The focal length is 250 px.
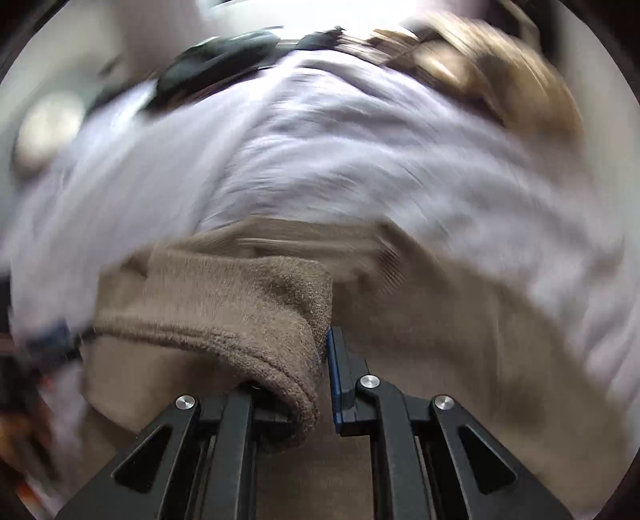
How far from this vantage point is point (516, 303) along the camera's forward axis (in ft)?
0.55

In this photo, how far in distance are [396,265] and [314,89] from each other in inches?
14.78

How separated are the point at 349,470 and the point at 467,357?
0.406ft

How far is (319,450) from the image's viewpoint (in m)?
0.13

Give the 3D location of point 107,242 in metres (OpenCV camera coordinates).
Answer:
(-0.293, -0.042, 0.252)

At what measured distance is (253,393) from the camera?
7.4cm

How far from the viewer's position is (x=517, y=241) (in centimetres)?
19.1

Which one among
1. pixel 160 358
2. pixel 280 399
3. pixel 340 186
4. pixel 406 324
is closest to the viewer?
pixel 280 399

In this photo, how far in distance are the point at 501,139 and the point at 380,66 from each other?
1.054 ft

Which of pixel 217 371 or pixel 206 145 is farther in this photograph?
pixel 206 145

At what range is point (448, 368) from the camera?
16.2 centimetres

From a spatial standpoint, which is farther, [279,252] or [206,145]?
[206,145]

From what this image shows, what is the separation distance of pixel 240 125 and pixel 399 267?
328 millimetres

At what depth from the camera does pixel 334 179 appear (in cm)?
24.6

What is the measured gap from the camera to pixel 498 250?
192mm

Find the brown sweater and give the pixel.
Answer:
[239, 307]

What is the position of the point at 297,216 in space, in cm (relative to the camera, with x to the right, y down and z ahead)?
(-1.7, -5.4, 23.4)

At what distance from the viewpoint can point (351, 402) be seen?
0.07 metres
